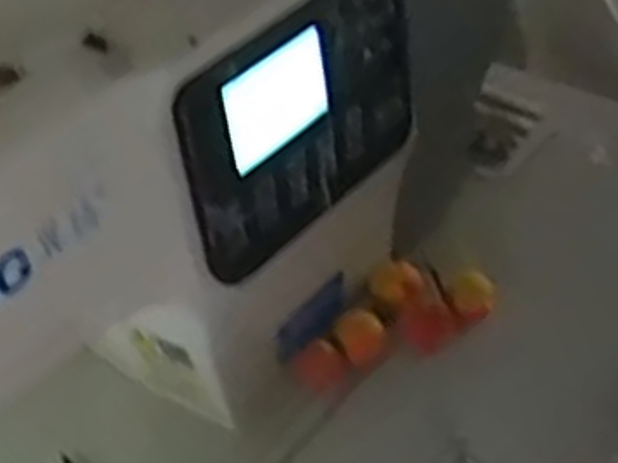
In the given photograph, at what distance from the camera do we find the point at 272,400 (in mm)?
558

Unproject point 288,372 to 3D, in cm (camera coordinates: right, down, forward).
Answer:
(-1.1, 7.3, 56.9)

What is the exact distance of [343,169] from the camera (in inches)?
20.11

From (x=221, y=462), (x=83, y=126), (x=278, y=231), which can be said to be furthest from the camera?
(x=221, y=462)

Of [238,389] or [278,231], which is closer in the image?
[278,231]

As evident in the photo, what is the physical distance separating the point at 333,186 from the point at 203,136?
0.097 metres

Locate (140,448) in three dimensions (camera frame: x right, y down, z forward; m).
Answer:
(-0.085, 0.110, 0.548)

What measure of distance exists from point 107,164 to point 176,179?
3.2 cm

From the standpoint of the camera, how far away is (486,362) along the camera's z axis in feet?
3.362

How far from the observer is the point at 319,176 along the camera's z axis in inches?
19.55

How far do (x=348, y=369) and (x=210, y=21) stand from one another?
20.9cm

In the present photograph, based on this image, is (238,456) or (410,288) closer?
(238,456)

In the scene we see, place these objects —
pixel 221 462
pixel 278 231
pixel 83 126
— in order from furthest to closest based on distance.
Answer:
pixel 221 462, pixel 278 231, pixel 83 126

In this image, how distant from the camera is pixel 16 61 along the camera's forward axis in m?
0.414

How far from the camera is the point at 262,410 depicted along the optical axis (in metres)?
0.554

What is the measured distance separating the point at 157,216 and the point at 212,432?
6.52 inches

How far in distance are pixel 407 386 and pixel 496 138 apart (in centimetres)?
23.2

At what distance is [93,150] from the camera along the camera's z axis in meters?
0.402

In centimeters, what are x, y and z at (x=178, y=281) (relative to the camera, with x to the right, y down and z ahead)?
(-5.5, 2.1, 45.4)

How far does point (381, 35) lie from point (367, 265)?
155 millimetres

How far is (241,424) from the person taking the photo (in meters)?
0.553

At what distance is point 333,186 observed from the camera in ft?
1.672

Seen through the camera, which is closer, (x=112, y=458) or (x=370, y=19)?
(x=370, y=19)
